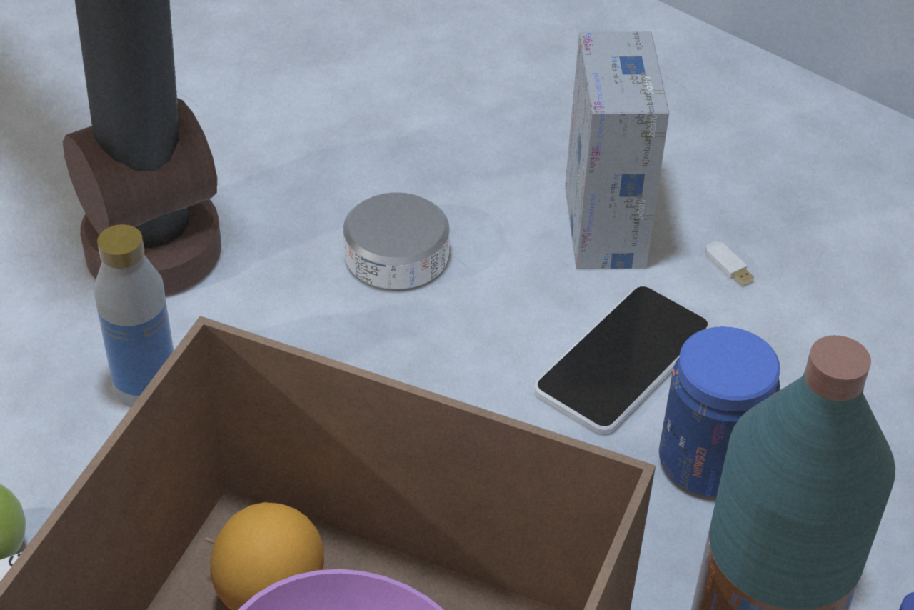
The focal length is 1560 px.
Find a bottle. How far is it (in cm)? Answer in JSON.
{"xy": [131, 312], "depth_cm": 107.7}
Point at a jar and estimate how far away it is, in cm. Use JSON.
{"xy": [712, 402], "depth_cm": 103.3}
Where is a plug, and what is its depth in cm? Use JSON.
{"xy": [728, 262], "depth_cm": 126.0}
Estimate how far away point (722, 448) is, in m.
1.06
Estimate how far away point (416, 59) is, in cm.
145.6
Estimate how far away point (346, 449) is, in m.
1.00
